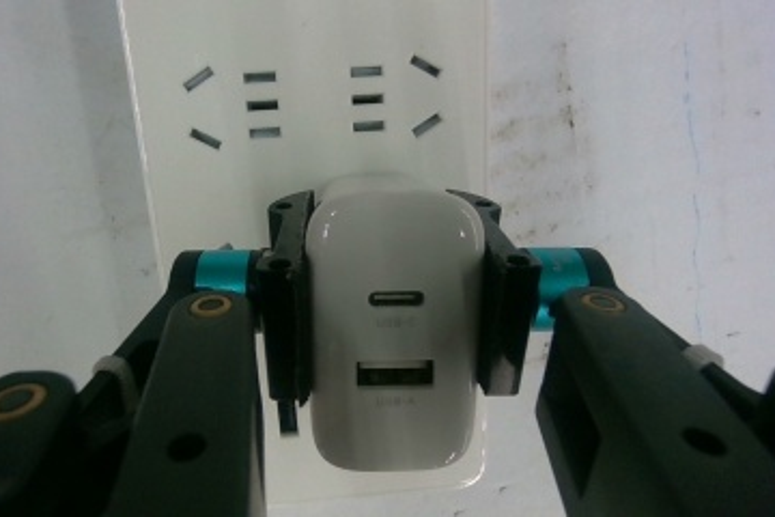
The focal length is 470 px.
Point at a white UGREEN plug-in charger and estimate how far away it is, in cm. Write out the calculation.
Pixel: (395, 231)
Edge pixels: (315, 323), (476, 323)
Apparent span = 476 - 315 = 161 px
True span ≈ 3.1 cm
Distance from the camera = focal length × true span / apparent span = 470 × 3.1 / 161 = 9.0 cm
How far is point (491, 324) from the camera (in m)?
0.087
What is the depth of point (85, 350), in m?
0.152
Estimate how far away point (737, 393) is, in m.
0.066
